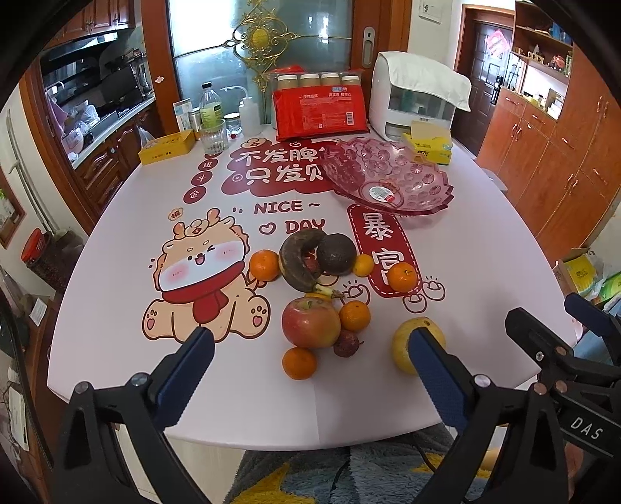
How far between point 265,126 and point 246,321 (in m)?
0.68

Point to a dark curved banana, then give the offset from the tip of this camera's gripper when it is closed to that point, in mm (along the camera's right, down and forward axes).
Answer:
(299, 260), offset (-13, -38, 189)

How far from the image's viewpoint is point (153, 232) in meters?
0.41

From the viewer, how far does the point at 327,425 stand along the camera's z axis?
23.2cm

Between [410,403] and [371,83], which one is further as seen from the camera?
[371,83]

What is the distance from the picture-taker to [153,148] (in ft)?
1.89

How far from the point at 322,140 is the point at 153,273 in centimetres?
56.8

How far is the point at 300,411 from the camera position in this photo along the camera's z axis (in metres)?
0.24

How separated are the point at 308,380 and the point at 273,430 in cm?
7.7

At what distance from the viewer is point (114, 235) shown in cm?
41.3

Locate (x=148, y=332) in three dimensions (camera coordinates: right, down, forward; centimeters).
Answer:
(-24.4, 10.6, 29.1)

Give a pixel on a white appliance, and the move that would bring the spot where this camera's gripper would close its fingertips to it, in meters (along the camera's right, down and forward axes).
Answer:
(417, 101), offset (0.320, -0.510, 0.398)

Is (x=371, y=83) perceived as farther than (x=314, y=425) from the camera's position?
Yes

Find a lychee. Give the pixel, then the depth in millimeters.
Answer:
(346,344), 267 millimeters

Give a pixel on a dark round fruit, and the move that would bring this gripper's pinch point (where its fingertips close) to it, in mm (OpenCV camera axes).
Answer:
(337, 254), offset (38, -46, 188)

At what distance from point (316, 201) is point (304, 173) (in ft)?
0.35

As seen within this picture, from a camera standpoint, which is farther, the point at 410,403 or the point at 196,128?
the point at 196,128

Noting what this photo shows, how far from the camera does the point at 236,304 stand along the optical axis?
0.33 metres

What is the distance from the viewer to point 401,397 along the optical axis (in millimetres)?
250

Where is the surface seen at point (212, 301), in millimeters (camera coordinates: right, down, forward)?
(-142, 57, 328)

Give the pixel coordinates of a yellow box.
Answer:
[167, 147]

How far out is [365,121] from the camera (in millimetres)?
646

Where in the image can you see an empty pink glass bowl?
[388, 178]
